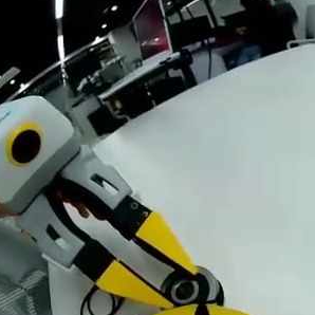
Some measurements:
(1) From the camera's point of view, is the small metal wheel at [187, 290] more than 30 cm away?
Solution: no
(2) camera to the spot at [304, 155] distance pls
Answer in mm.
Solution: 200 mm
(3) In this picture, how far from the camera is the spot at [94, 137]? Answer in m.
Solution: 3.57 m
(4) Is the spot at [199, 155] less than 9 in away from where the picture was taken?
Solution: no
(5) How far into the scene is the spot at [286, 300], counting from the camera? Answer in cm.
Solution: 10 cm
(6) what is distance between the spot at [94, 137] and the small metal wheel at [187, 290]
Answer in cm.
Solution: 364 cm
